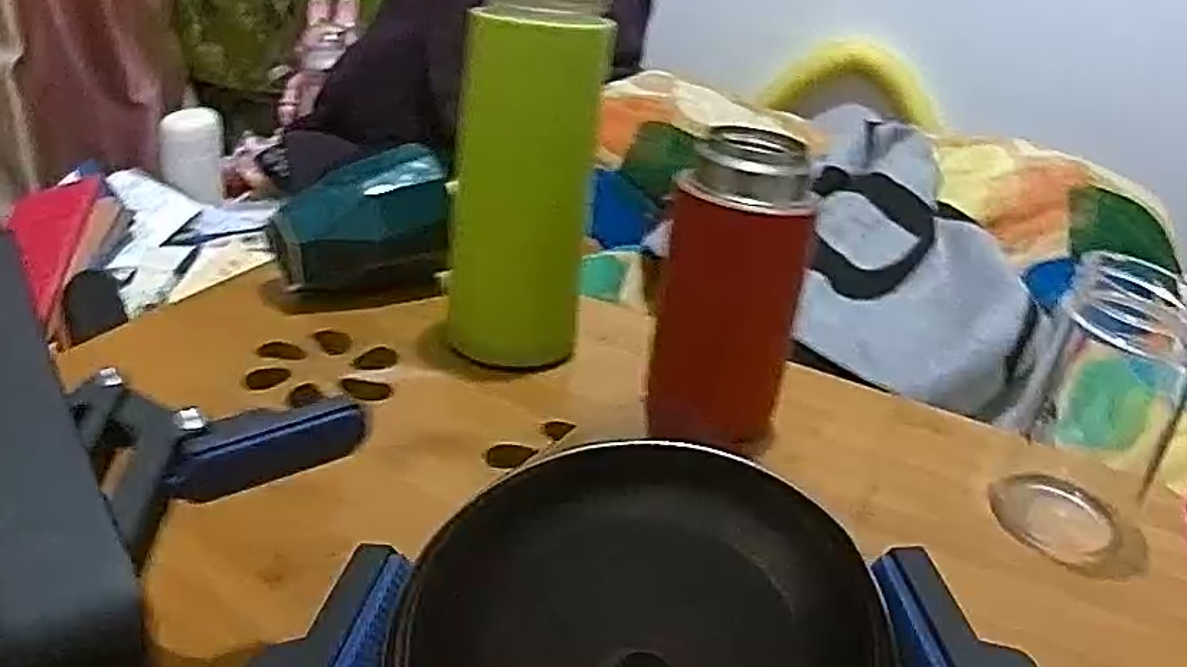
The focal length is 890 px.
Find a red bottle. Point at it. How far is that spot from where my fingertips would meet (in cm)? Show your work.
Where the fingertips would meet: pixel (638, 588), depth ≈ 12.9 cm
Red bottle: pixel (742, 203), depth ≈ 33.6 cm
Ahead = object depth - fingertip depth = 33.6 - 12.9 = 20.7 cm
Right of the fingertips ≈ 4.1 cm
Down from the fingertips ≈ -9.0 cm
Distance = √(ahead² + right² + down²) = √(20.7² + 4.1² + (-9.0)²) = 22.9 cm
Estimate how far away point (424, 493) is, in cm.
32.4
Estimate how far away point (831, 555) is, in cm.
11.1
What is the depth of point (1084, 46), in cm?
155.1
